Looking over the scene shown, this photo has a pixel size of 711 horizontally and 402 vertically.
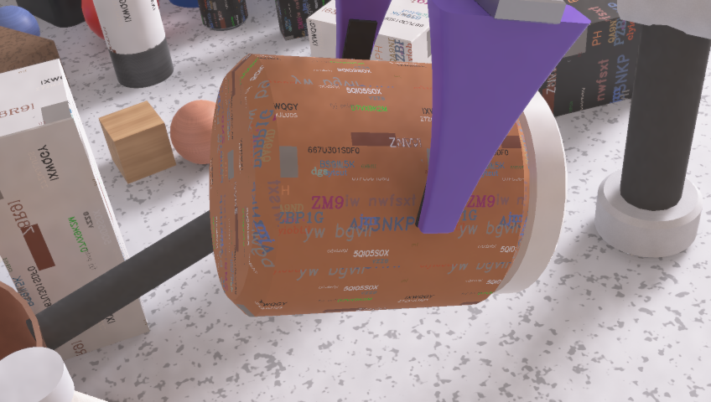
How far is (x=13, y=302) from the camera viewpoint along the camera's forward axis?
0.482m

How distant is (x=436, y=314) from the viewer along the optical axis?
58.9cm

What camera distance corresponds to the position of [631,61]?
75.0 centimetres

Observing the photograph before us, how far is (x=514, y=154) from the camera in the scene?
0.271 meters

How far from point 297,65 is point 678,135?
374 mm

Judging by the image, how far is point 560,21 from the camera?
0.209 meters

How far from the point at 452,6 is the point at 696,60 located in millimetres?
374

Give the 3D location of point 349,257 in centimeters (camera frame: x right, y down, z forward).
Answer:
(-0.2, 1.7, 25.7)

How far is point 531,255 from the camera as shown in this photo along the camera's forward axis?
0.934 feet

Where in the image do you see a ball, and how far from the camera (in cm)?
(193, 131), 71.8 cm

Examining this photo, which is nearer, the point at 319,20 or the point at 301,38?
the point at 319,20

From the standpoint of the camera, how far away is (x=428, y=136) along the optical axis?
262 mm

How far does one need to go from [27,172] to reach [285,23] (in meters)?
0.468

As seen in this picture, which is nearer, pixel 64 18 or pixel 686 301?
pixel 686 301

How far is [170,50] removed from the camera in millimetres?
933

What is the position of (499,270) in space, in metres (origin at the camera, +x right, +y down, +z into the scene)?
(0.048, 0.023, 0.280)

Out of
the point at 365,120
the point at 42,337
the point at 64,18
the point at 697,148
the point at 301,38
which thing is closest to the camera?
the point at 365,120

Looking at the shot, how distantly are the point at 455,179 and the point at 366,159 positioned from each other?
29 millimetres

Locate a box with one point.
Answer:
(56, 203)
